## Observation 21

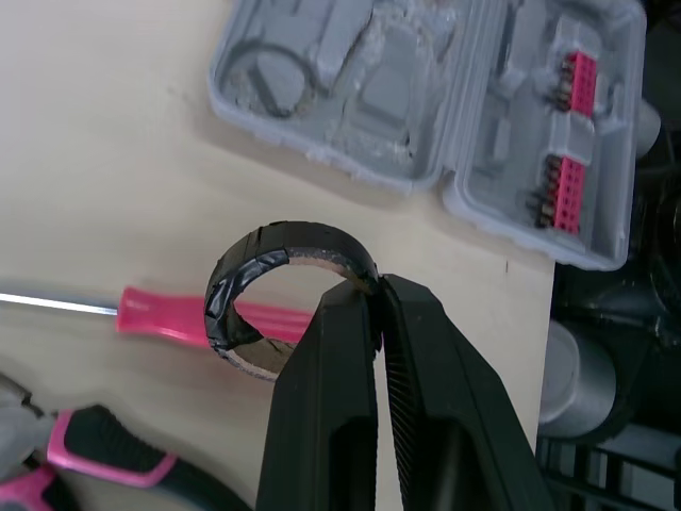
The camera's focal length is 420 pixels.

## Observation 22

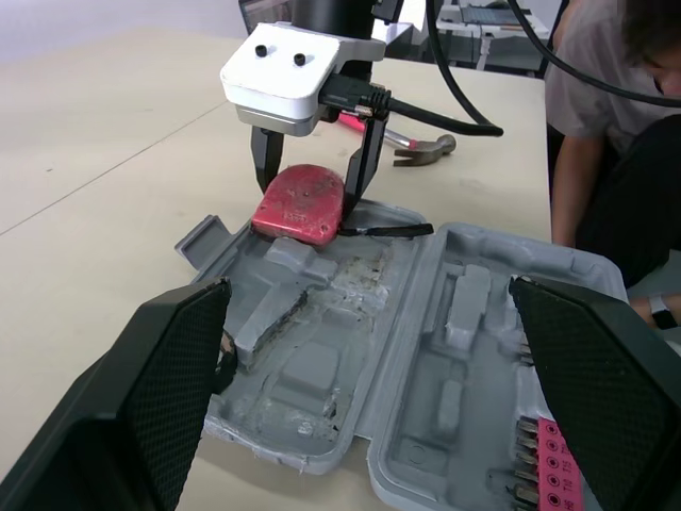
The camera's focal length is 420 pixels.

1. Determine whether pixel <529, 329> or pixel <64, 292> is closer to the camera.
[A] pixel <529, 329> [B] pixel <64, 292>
A
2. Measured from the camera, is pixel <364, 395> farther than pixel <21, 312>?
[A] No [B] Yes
A
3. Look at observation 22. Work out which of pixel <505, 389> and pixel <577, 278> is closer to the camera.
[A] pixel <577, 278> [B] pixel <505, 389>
B
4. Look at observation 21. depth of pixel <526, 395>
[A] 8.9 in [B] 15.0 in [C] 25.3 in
A
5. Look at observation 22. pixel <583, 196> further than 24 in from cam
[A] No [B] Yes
B
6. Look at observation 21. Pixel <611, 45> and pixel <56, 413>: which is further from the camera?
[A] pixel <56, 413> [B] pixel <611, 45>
B
